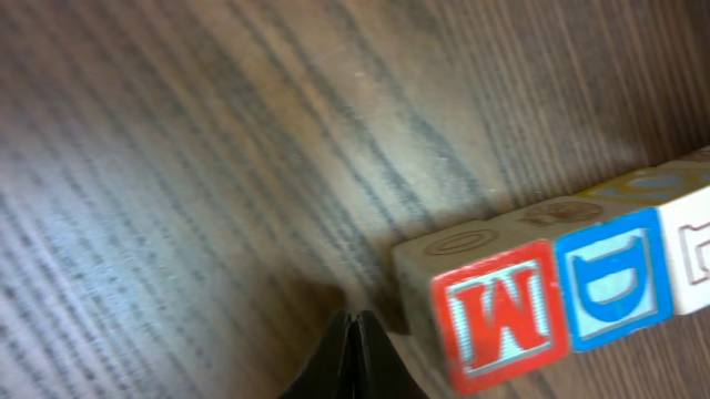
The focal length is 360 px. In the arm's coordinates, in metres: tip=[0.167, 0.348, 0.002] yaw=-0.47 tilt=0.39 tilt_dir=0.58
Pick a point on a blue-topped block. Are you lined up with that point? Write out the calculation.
Blue-topped block: at (610, 255)
Where the gripper would land: (343, 312)
Error right in the picture ≈ 0.059 m
Error up in the picture ≈ 0.023 m
Picture right, in the arm's axes = (cos(yaw), sin(yaw)) = (cos(-0.47), sin(-0.47)) = (0.892, -0.453)
Picture up, in the arm's axes = (-sin(yaw), cos(yaw)) = (0.453, 0.892)
Move = error right * picture right + error up * picture up = 0.059 * (0.892, -0.453) + 0.023 * (0.453, 0.892) = (0.063, -0.006) m
Target = tip + move = (0.167, 0.348) + (0.063, -0.006) = (0.230, 0.342) m
Length of the move = sqrt(0.063^2 + (-0.006)^2) = 0.063 m
Lined up (within 0.02 m)? 0.063 >= 0.02, so no
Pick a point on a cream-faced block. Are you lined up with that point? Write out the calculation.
Cream-faced block: at (669, 188)
Where the gripper would land: (343, 312)
Error right in the picture ≈ 0.084 m
Error up in the picture ≈ 0.038 m
Picture right, in the arm's axes = (cos(yaw), sin(yaw)) = (cos(-0.47), sin(-0.47)) = (0.892, -0.453)
Picture up, in the arm's axes = (-sin(yaw), cos(yaw)) = (0.453, 0.892)
Move = error right * picture right + error up * picture up = 0.084 * (0.892, -0.453) + 0.038 * (0.453, 0.892) = (0.092, -0.004) m
Target = tip + move = (0.167, 0.348) + (0.092, -0.004) = (0.259, 0.344) m
Length of the move = sqrt(0.092^2 + (-0.004)^2) = 0.092 m
Lined up (within 0.02 m)? 0.092 >= 0.02, so no
